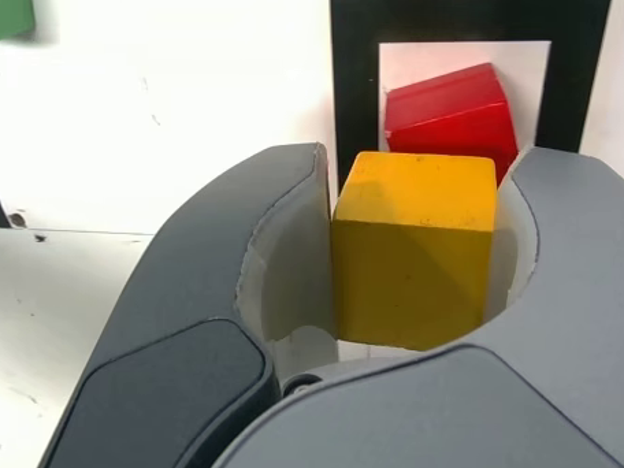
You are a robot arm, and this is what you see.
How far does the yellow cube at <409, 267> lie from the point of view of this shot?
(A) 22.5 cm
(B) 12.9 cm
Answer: B
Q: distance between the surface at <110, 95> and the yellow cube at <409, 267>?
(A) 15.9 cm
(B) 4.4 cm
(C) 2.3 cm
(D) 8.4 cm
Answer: A
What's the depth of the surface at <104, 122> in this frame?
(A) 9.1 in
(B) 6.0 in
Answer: A
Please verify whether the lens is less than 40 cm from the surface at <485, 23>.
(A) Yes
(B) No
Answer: A
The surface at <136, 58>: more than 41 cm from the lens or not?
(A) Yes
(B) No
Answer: B
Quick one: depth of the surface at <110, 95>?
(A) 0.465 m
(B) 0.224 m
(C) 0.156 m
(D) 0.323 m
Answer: B
